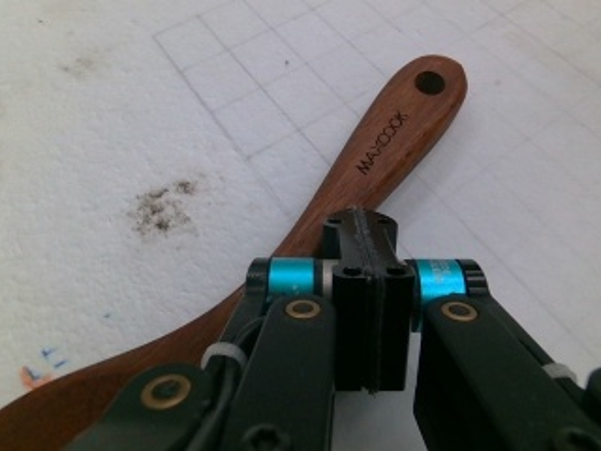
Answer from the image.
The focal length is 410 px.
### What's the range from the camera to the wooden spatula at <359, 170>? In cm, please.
10.3 cm

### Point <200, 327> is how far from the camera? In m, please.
0.090 m

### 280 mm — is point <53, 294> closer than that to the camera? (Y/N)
Y

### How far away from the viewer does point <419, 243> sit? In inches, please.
4.6 in

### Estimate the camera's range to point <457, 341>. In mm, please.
59 mm

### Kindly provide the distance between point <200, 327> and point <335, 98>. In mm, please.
91 mm

